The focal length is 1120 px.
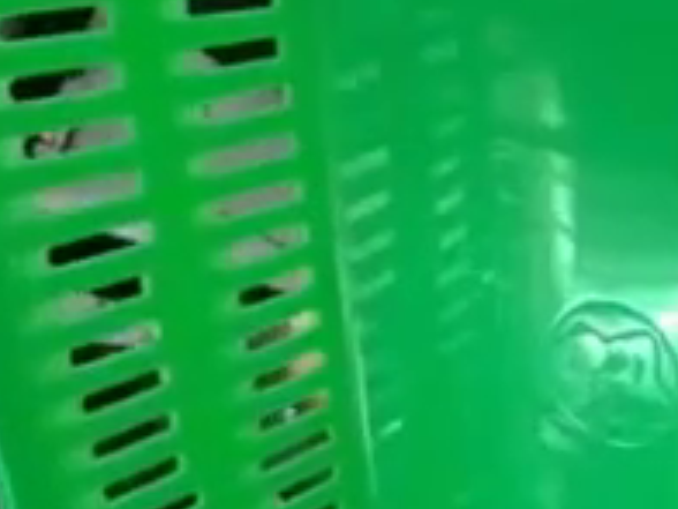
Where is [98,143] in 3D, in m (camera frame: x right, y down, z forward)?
(-0.030, -0.014, 0.161)

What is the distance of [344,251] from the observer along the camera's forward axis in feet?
0.59

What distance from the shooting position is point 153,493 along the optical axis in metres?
0.17

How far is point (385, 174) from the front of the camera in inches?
6.90

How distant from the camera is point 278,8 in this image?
0.561ft

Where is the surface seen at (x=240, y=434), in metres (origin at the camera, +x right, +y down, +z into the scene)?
(-0.014, 0.028, 0.178)

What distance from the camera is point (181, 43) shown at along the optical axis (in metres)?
0.17

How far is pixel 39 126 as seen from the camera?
156mm

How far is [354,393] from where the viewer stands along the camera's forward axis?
7.28 inches

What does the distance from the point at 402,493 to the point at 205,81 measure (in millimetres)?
70

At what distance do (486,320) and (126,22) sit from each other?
6.3 centimetres

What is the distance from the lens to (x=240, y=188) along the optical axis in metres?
0.17

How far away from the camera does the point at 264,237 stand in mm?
176

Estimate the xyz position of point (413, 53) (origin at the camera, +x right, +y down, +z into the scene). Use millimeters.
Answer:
(11, -29, 167)
